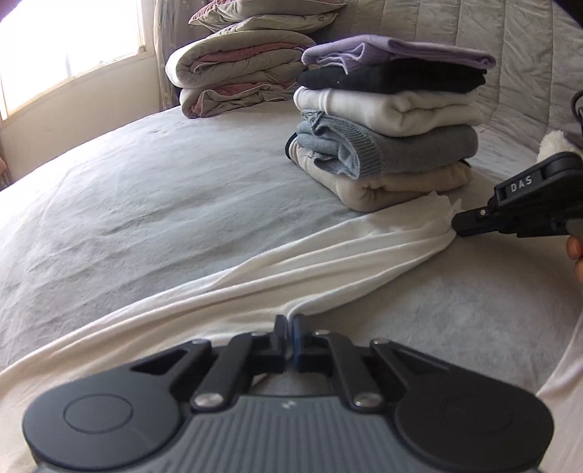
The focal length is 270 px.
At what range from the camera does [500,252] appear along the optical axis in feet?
0.654

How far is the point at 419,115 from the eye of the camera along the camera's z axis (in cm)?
20.4

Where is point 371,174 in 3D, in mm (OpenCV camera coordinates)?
(71, -69, 216)

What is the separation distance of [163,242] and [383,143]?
0.228 meters

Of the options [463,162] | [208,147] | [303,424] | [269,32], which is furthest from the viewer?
[269,32]

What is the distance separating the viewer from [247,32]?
25.58 inches

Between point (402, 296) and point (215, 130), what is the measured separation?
22.14 inches

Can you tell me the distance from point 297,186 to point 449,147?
0.591 ft

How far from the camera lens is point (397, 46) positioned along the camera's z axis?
5.85 inches

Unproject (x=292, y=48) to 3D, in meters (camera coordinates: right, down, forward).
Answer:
(0.014, -0.716, 0.736)

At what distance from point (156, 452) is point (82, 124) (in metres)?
2.482

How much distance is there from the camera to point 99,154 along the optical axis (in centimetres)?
63.9

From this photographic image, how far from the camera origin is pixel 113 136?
32.32 inches

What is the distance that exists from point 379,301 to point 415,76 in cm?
18.9

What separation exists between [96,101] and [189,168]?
209.1cm

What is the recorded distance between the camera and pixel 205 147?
475mm

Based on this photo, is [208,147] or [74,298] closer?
[74,298]

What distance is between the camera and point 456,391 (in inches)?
2.19

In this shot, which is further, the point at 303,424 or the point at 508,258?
the point at 508,258

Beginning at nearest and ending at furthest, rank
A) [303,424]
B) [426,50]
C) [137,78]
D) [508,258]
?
1. [303,424]
2. [426,50]
3. [508,258]
4. [137,78]

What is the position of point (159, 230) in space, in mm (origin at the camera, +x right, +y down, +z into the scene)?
(-139, -28, 270)

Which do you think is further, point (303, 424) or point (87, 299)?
point (87, 299)

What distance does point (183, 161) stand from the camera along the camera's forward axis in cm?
42.9
